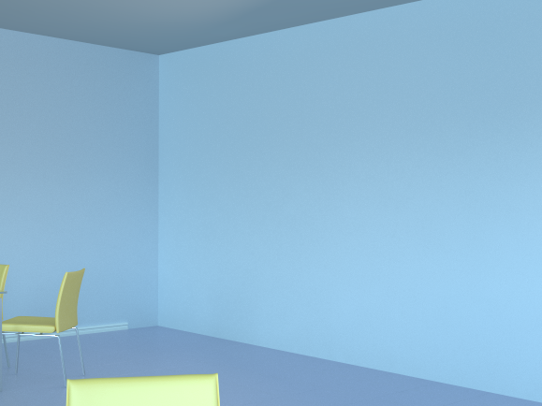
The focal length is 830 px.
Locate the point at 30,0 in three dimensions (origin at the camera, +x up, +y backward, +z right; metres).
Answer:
(1.38, -5.80, -1.64)

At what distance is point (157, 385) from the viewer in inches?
75.4

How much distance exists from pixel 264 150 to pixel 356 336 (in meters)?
1.70

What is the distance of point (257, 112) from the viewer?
6.64m

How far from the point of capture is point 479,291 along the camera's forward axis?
4.98 meters

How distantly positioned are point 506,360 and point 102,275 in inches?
150

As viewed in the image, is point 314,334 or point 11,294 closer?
point 314,334

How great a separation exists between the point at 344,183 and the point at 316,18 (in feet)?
4.15

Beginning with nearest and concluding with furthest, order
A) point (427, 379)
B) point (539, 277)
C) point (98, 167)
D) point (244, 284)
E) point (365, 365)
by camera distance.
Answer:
point (539, 277), point (427, 379), point (365, 365), point (244, 284), point (98, 167)

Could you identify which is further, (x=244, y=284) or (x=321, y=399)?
(x=244, y=284)

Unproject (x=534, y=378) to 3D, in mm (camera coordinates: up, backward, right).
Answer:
(-1009, -4681, 1518)

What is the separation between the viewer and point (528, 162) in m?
4.82

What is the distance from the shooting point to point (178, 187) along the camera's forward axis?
7.49 meters

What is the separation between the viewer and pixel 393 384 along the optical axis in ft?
16.8

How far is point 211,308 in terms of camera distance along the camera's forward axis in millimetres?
7093

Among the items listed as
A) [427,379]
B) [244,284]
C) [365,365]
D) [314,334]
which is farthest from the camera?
[244,284]

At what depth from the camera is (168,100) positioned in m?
7.62

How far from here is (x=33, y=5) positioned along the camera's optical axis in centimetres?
593

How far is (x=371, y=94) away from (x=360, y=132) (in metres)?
0.27

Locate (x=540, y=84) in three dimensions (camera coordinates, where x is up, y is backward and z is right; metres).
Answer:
(0.69, -4.83, 1.58)

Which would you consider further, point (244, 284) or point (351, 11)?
point (244, 284)

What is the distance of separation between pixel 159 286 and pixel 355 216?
260 centimetres

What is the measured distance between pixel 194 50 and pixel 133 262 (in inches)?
77.3
